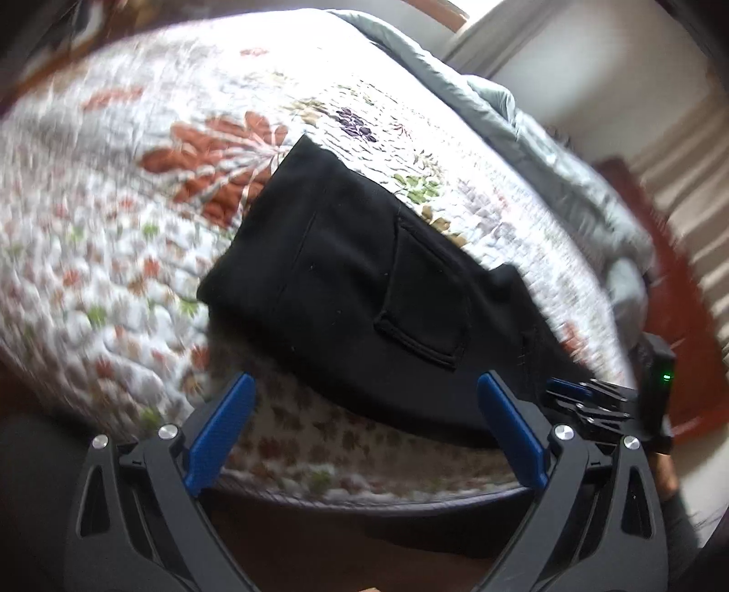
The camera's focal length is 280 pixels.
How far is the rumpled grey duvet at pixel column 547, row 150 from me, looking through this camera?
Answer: 84.4 cm
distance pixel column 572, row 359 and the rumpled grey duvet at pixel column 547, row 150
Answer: 93.1 cm
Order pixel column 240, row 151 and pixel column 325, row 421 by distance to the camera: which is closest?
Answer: Pixel column 325, row 421
